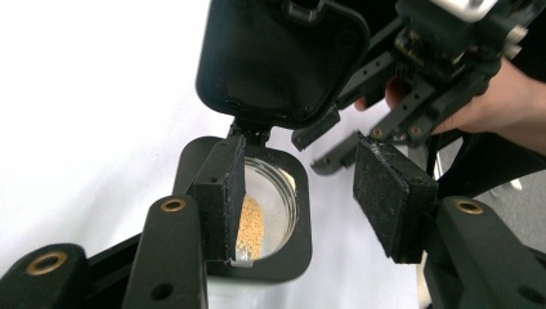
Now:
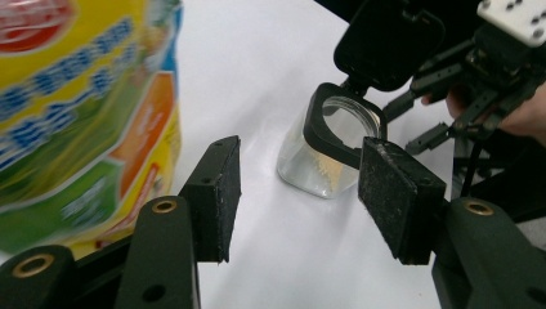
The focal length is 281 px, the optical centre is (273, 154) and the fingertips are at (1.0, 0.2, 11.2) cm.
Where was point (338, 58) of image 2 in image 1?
[206, 93]
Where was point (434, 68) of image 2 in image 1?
[361, 64]
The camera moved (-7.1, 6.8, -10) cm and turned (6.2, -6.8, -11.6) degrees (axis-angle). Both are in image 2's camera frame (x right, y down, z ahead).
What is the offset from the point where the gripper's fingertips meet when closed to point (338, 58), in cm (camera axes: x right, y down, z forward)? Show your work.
In image 1: (206, 93)
Lens distortion: small
With the camera's turn undone = (206, 93) rotated by (-6.2, 6.8, 11.6) degrees = (251, 116)
Shift in x = 251 − 338 = -87 px
Pixels from centre = 251 − 273 = -22 px
Depth = (focal length × move right − pixels from centre × move ahead) ÷ shift = (281 × (-7.1) − (-22) × (-10)) ÷ (-87) = (-1995.1 − 220) ÷ (-87) = -2215.1 ÷ (-87) = 25.5 cm
Right of the camera = (x − centre x) × depth ÷ focal length = (338 − 273) × 25.5 ÷ 281 = 5.9 cm
Down from the camera = (y − centre y) × depth ÷ focal length = (58 − 154) × 25.5 ÷ 281 = -8.7 cm
Offset = (right, down, depth) − fingertips = (5.9, -8.7, 25.5) − (1.0, 0.2, 11.2) = (4.9, -8.9, 14.3) cm
If I closed now, would that point be between the fingertips? no
